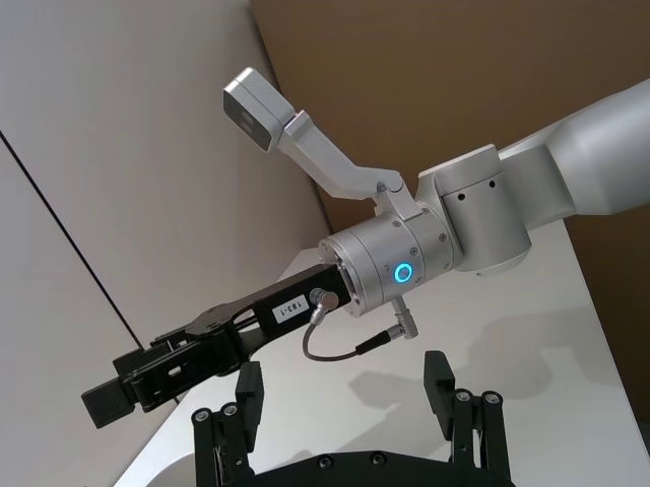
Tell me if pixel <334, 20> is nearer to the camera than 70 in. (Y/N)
Y
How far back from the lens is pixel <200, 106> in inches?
26.6 in
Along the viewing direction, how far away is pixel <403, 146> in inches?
32.3 in
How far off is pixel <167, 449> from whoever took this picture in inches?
18.6 in
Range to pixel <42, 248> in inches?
16.6 in
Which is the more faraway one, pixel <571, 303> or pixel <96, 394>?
Pixel <571, 303>
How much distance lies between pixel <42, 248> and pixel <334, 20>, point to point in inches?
24.2 in
